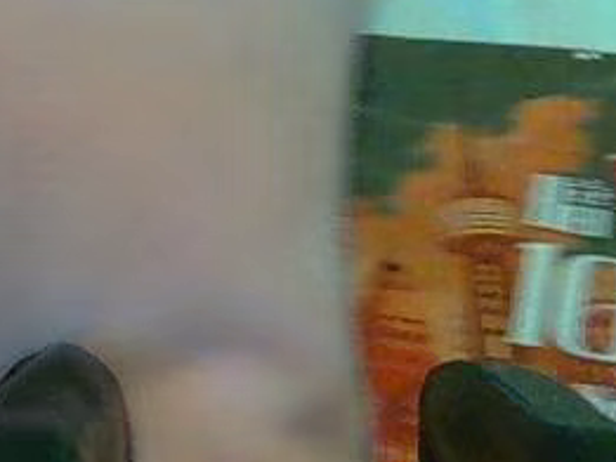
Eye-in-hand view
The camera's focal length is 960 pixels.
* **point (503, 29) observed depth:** 9.7 in.
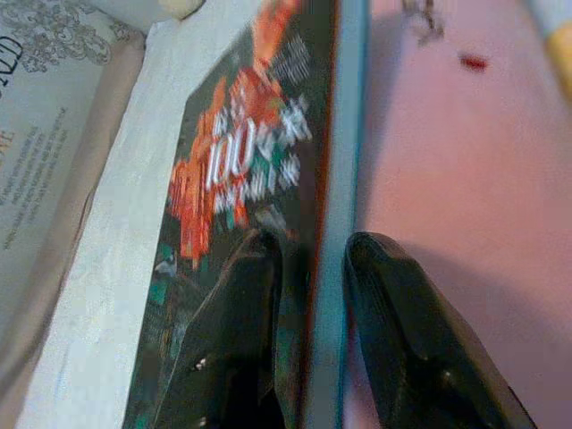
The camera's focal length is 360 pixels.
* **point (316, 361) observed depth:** 3.8 in.
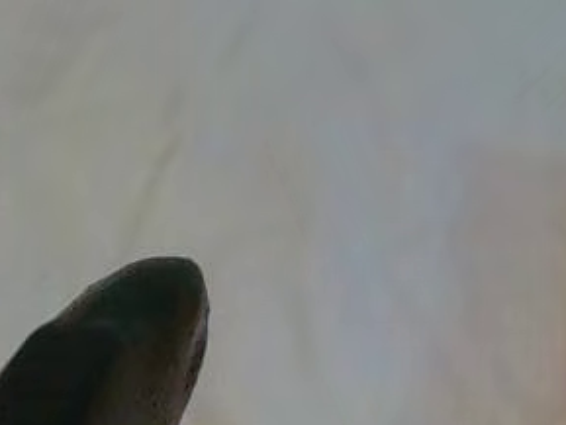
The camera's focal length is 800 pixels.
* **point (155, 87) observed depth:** 17.6 in.
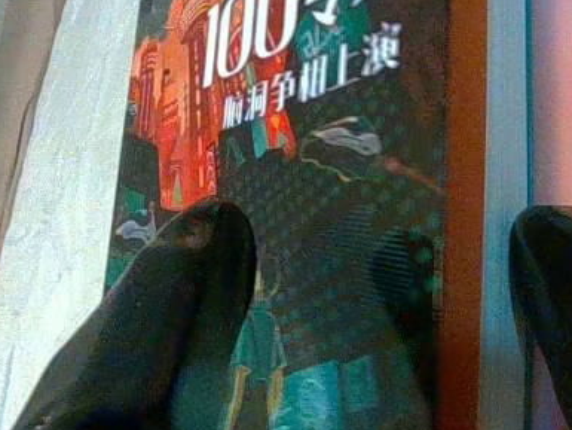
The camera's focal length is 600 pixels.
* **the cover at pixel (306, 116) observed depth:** 5.2 in.
